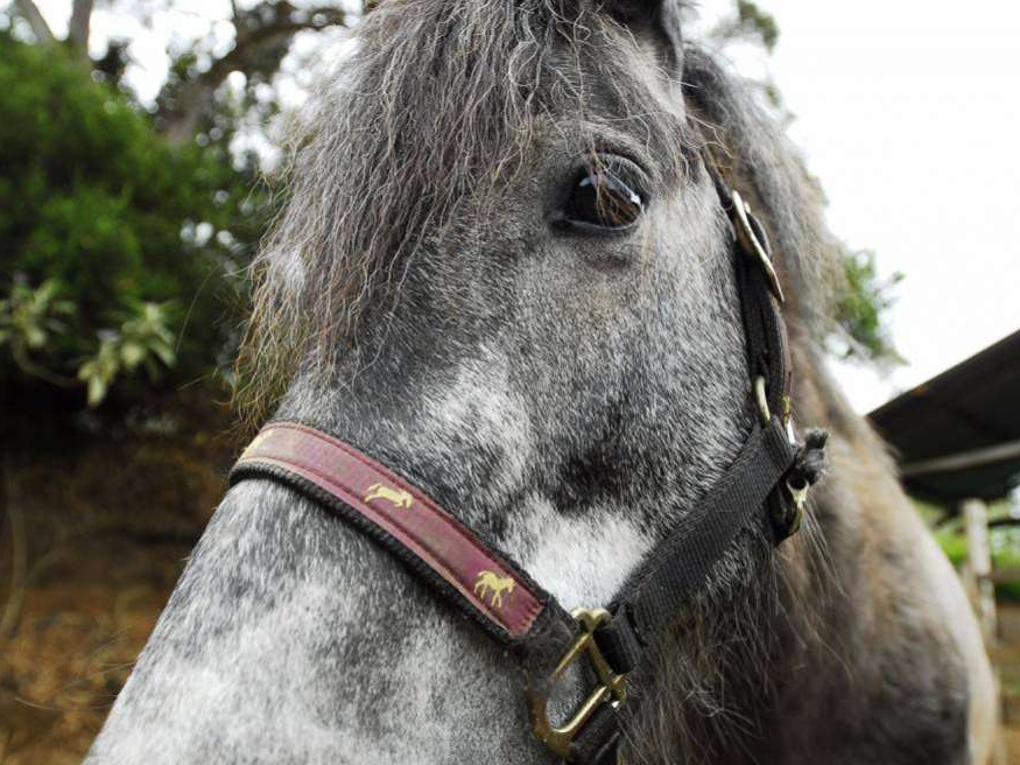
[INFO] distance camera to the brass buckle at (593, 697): 46.5 centimeters.
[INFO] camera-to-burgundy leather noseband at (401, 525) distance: 43.3 centimeters.
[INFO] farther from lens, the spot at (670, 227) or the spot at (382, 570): The spot at (670, 227).
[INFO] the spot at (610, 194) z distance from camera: 50.9 centimeters.
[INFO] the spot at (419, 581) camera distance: 43.7 centimeters.
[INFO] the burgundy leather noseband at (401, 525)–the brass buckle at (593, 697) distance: 11.7 centimeters.
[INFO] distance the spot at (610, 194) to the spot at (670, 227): 4.6 centimeters.
